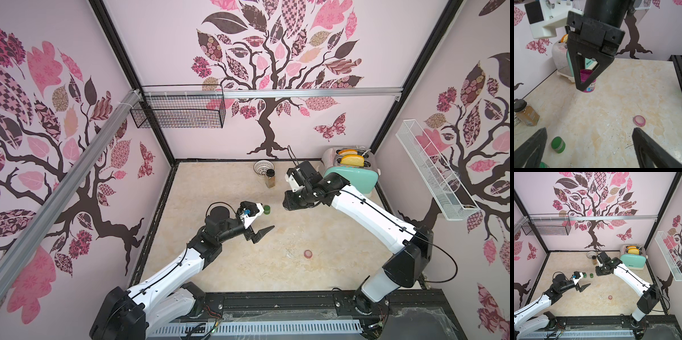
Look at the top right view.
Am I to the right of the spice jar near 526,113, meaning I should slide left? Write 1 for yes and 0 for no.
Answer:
1
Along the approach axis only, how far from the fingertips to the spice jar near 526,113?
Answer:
Approximately 19.0 centimeters
